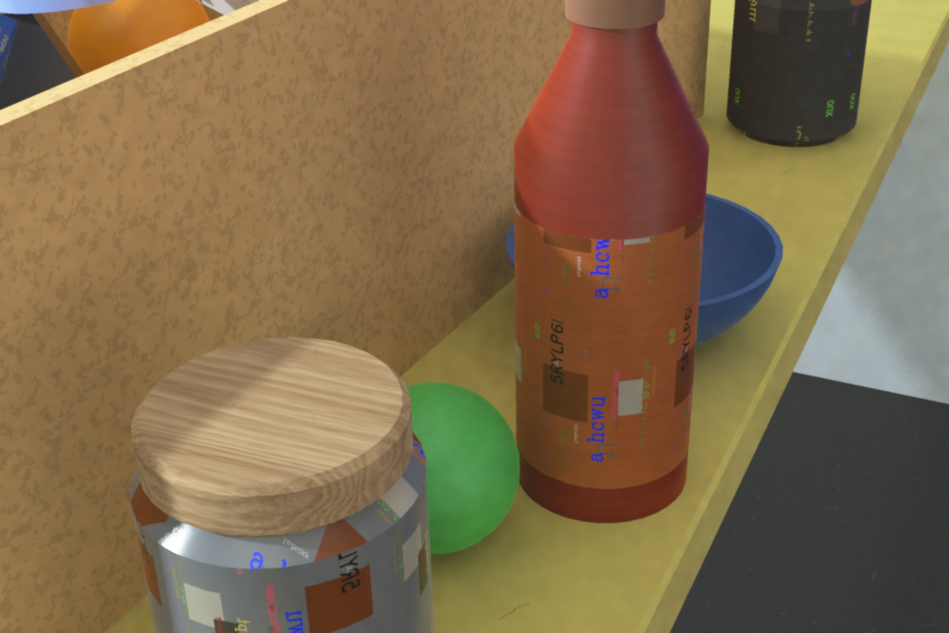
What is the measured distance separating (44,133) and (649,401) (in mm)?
207

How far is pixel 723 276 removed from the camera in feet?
1.935

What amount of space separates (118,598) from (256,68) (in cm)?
17.3

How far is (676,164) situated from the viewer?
40.6cm

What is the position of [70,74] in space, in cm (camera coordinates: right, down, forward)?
(-18.8, -11.3, 62.5)

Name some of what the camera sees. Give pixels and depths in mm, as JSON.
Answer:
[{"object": "bottle", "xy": [608, 270], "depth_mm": 416}]

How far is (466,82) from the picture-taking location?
540mm

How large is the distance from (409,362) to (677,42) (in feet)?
0.914

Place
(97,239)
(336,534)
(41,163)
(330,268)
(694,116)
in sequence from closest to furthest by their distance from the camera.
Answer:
(336,534)
(41,163)
(97,239)
(694,116)
(330,268)

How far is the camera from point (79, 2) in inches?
23.30

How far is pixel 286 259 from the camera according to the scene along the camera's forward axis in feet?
1.513

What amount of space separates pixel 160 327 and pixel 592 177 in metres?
0.139

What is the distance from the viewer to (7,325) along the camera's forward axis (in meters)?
0.358

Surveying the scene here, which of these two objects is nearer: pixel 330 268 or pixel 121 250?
pixel 121 250

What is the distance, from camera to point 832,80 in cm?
72.4

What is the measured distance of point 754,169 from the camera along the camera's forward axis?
723 millimetres

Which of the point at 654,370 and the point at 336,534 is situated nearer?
the point at 336,534

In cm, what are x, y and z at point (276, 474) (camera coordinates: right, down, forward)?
(-4.4, 3.5, 29.7)
